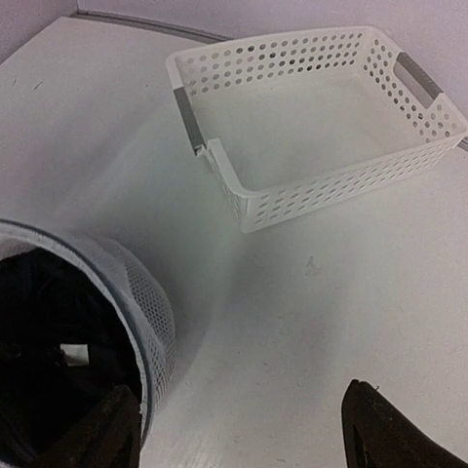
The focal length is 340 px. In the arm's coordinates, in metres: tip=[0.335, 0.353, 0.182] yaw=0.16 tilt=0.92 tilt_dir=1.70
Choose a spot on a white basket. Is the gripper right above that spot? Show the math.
White basket: pixel (324, 116)
Spot straight below the gripper: (234, 395)
Offset right in the picture ≈ 0.113 m
Offset up in the picture ≈ 0.318 m
Picture right, in the arm's axes = (cos(yaw), sin(yaw)) = (cos(0.16), sin(0.16)) = (0.987, 0.159)
Picture up, in the arm's axes = (-sin(yaw), cos(yaw)) = (-0.159, 0.987)
Move = offset right × picture right + offset up × picture up = 0.113 × (0.987, 0.159) + 0.318 × (-0.159, 0.987) = (0.061, 0.332) m
New position = tip + move = (0.335, 0.353) + (0.061, 0.332) = (0.396, 0.685) m
Length of the move = √(0.061² + 0.332²) = 0.338 m
Lined up (within 0.02 m)? 0.338 ≥ 0.02, so no
